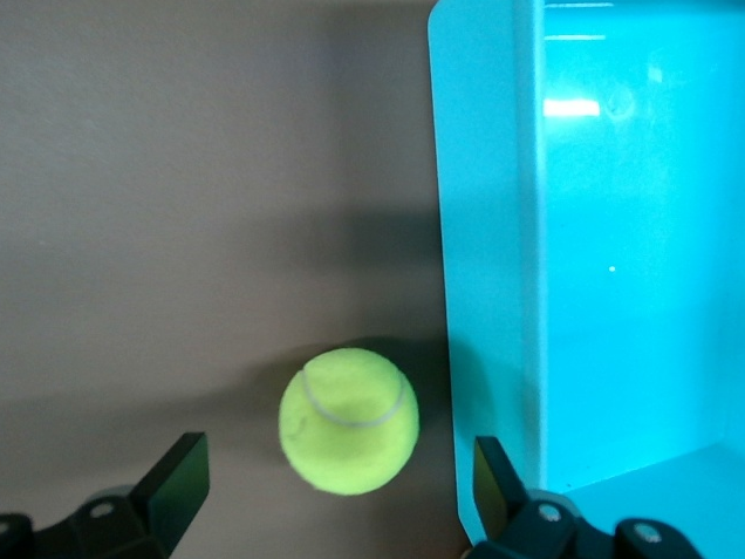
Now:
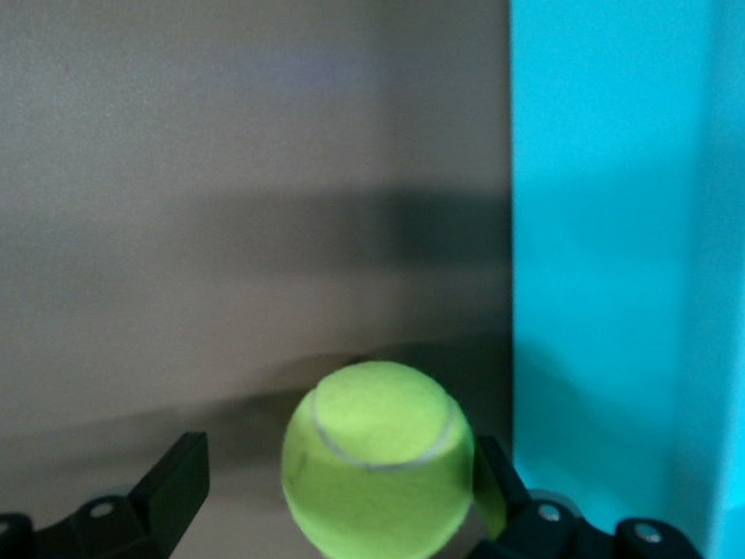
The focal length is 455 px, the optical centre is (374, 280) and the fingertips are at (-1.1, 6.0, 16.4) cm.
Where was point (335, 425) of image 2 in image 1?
[325, 396]
